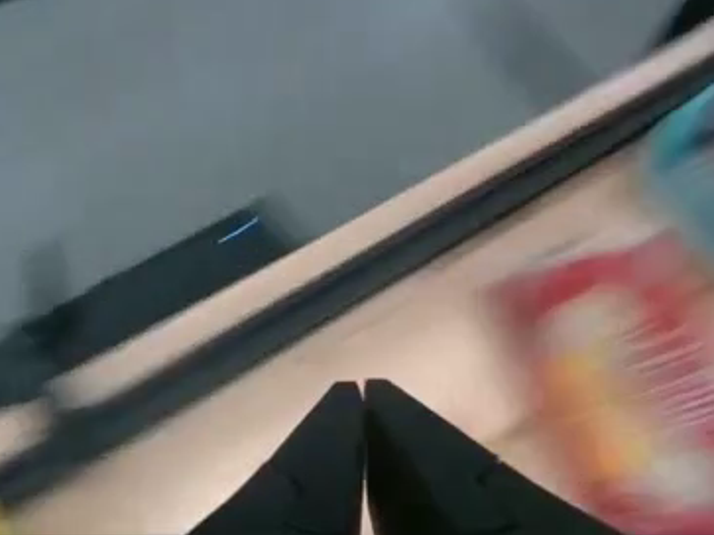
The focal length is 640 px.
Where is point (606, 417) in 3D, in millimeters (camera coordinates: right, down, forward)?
(122, 74, 318)

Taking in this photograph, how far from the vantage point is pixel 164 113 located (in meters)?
1.396

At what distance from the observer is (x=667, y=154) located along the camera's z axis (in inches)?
15.72

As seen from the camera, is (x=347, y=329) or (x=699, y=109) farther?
(x=699, y=109)

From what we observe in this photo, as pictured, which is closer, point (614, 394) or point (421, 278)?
point (614, 394)

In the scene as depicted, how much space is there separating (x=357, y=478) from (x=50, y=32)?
65.68 inches

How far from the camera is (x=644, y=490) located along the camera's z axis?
11.94 inches

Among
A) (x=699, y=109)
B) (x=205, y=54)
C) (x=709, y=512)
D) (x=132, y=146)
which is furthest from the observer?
(x=205, y=54)

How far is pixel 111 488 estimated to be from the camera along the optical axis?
0.283 m

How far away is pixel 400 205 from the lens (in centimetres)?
36.7

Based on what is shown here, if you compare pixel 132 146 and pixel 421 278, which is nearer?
pixel 421 278

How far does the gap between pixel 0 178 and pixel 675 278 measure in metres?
1.302

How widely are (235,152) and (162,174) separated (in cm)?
16.2

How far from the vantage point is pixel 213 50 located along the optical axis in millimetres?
1495

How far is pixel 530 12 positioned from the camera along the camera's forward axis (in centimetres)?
166.8

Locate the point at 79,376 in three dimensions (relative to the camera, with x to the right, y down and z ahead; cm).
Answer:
(-13.3, 5.2, 29.4)

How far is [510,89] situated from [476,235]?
50.04 inches

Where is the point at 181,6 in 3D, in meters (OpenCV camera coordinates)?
(-0.427, -0.632, 1.544)

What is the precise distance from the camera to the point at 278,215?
4.305 ft

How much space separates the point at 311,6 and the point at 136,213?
0.705 m

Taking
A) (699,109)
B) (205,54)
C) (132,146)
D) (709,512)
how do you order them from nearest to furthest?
(709,512) → (699,109) → (132,146) → (205,54)

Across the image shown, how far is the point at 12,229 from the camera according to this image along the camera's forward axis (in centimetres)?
122.1

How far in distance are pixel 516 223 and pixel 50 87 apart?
133.0 cm
